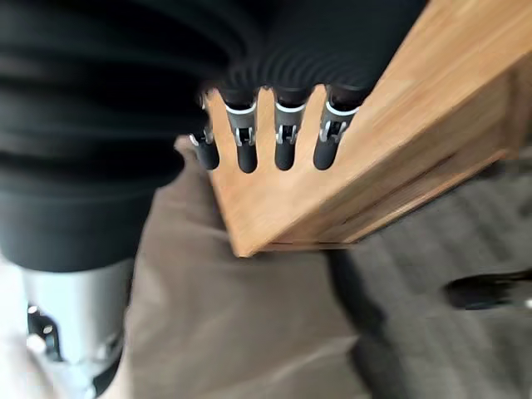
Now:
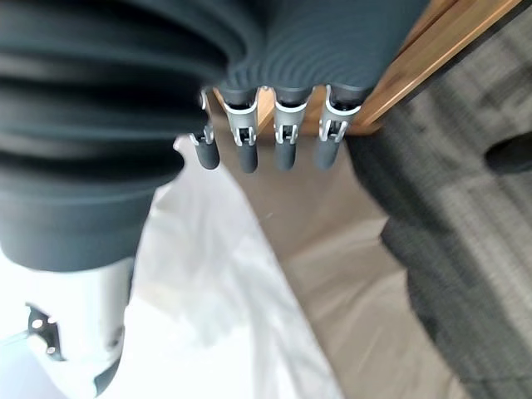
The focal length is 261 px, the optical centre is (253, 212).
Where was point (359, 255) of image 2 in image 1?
[324, 372]
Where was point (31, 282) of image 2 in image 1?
on the gripper
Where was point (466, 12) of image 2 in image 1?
[416, 187]
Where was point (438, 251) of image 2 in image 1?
[406, 376]
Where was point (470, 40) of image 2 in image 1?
[426, 200]
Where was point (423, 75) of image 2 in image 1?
[390, 217]
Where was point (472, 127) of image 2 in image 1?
[434, 264]
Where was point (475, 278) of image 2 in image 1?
out of view
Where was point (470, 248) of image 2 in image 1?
[434, 379]
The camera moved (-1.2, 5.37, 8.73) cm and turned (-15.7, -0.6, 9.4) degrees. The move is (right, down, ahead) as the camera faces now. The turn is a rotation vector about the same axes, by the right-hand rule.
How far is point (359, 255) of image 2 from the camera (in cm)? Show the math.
Match in image 1: (324, 372)
Lens distortion: small
Corrected for the turn = (324, 372) rotated by (15.7, 0.6, -9.4) degrees = (336, 275)
Disparity in x = 336 - 359 = -23 px
Pixels from centre = 336 - 253 = 83 px
Depth = (focal length * move right - pixels from centre * move ahead) / disparity = (261 * (-1.2) - 83 * 8.73) / (-23) = (-313.2 - 724.59) / (-23) = -1037.79 / (-23) = 45.1 cm
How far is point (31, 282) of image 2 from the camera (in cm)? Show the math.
Match in image 1: it moves with the camera, so can't triangulate
Estimated depth: about 6.5 cm
